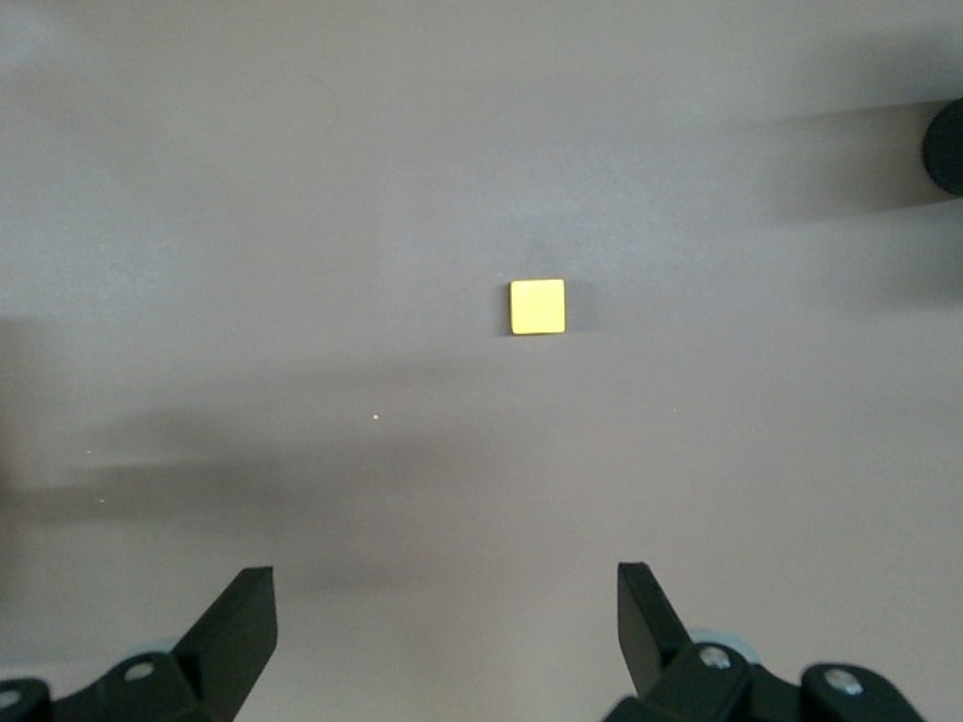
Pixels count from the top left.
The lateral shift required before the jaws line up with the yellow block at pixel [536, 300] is 6 centimeters right.
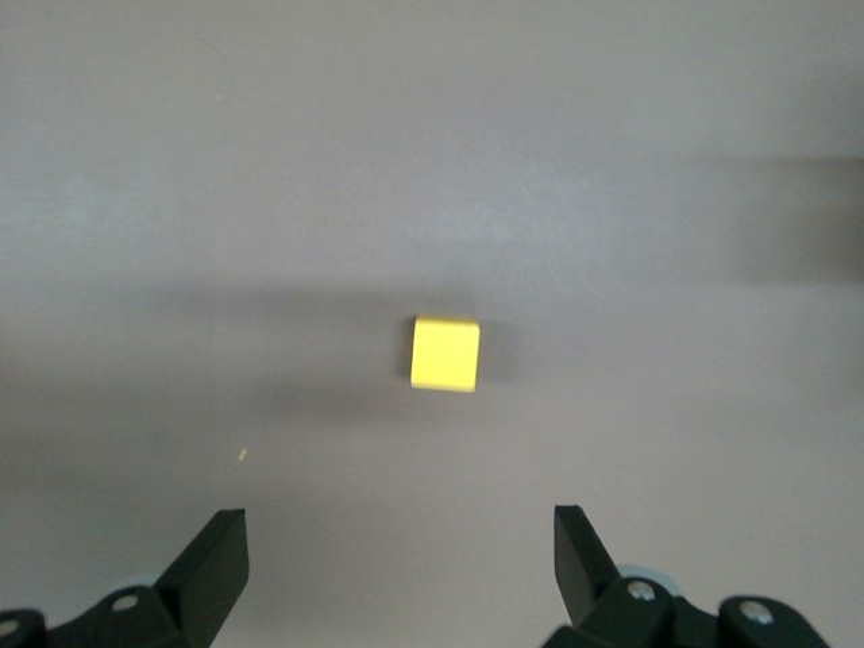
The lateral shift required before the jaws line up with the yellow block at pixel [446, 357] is 2 centimeters right.
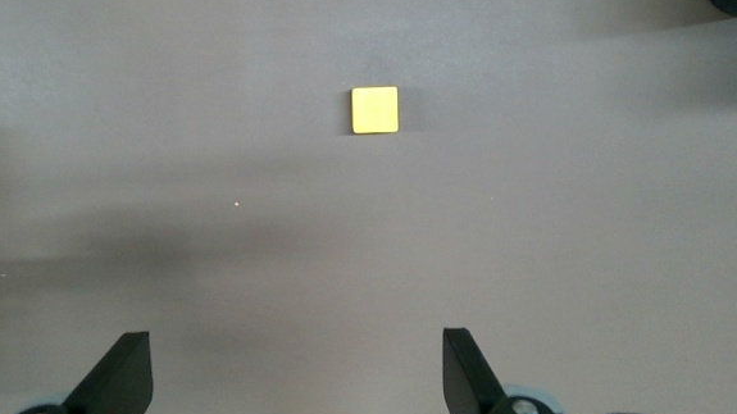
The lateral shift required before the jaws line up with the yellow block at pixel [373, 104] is 6 centimeters right.
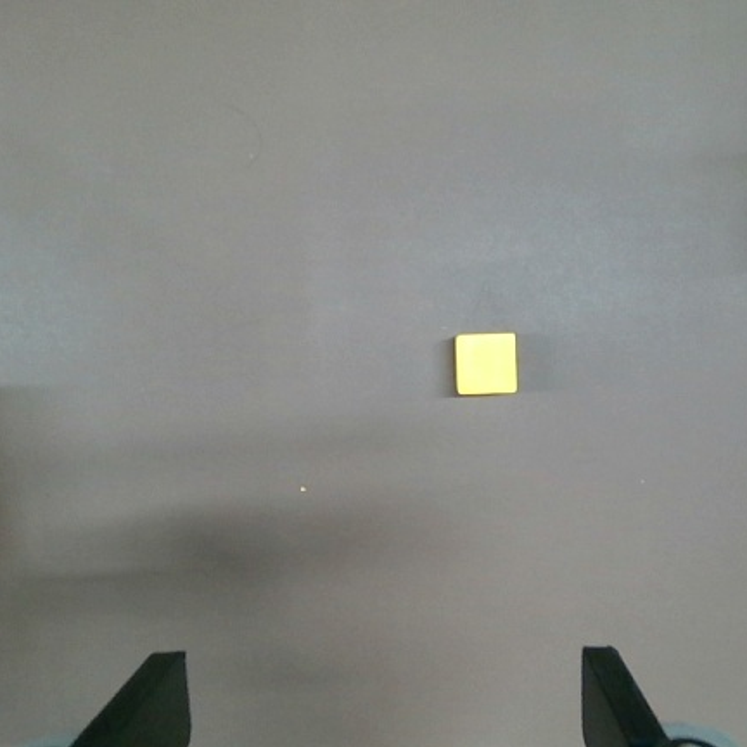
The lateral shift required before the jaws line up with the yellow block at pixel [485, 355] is 6 centimeters right.
